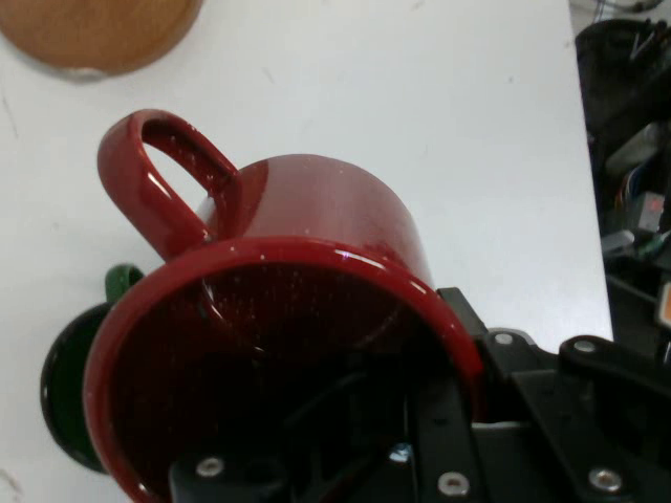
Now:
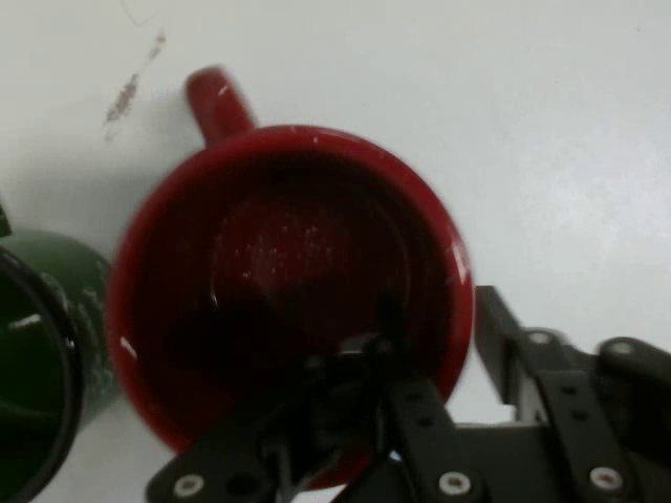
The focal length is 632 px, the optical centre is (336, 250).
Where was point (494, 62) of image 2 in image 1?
[457, 224]
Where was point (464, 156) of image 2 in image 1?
[439, 278]
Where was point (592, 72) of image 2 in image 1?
[516, 232]
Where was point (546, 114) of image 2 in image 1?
[489, 255]
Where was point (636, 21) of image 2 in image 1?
[541, 204]
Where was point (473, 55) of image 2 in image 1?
[444, 219]
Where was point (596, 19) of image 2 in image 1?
[517, 202]
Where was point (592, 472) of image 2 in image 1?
on the gripper
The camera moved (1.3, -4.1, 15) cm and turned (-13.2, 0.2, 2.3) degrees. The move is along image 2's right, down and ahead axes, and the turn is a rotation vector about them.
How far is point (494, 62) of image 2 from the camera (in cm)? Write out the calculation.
Same point in image 1: (457, 224)
Lens distortion: small
With the camera's turn undone = (457, 224) rotated by (13.2, -0.2, -2.3) degrees = (455, 69)
Parallax in x = 455 - 494 = -39 px
Pixels from centre = 455 - 336 = 119 px
Depth = (focal length × move right - pixels from centre × move ahead) / parallax = (632 × 1.3 - 119 × 15) / (-39) = (821.6 - 1785) / (-39) = -963.4 / (-39) = 24.7 cm
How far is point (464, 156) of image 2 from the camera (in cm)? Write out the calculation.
Same point in image 1: (439, 278)
Lens distortion: small
With the camera's turn undone = (439, 278) rotated by (13.2, -0.2, -2.3) degrees = (437, 127)
Parallax in y = 127 - 156 = -29 px
Pixels from centre = 127 - 250 = -123 px
Depth = (focal length × move down - pixels from centre × move ahead) / parallax = (632 × (-4.1) - (-123) × 15) / (-29) = (-2591.2 - (-1845)) / (-29) = -746.2 / (-29) = 25.7 cm
